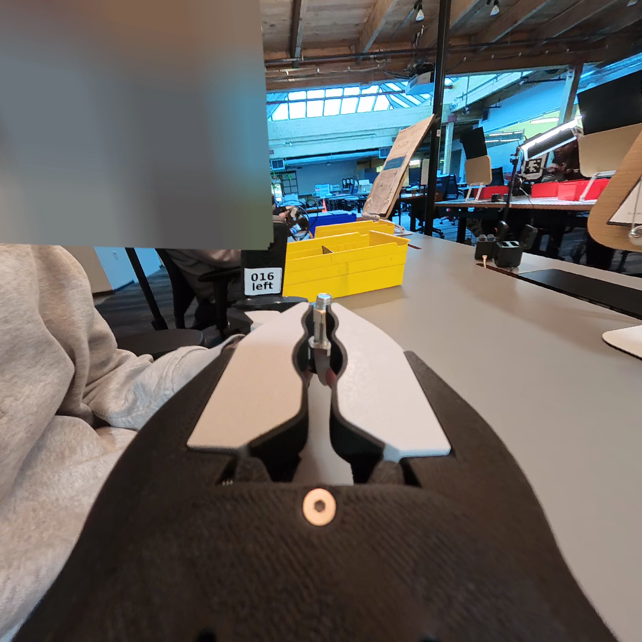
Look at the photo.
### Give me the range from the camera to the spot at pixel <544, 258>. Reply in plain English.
The spot at pixel <544, 258> sits about 0.702 m away.

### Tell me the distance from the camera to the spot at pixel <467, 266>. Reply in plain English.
0.714 m or so.

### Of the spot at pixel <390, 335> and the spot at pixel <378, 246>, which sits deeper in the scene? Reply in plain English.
The spot at pixel <378, 246>, by depth.

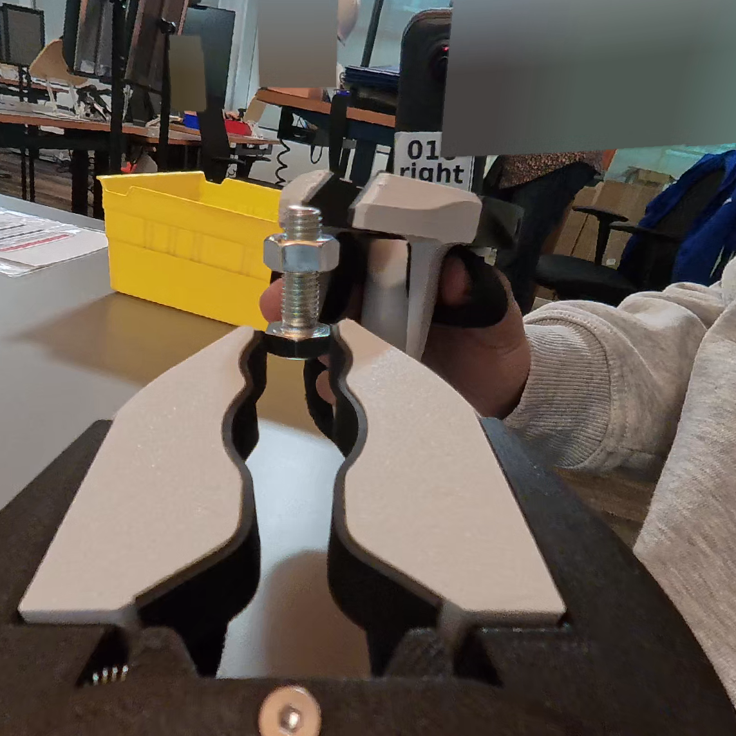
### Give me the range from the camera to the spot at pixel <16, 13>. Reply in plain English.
The spot at pixel <16, 13> sits about 2.734 m away.

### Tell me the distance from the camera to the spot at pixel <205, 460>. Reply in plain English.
0.083 m or so.

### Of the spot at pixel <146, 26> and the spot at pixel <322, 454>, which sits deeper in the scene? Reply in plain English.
The spot at pixel <146, 26>, by depth.

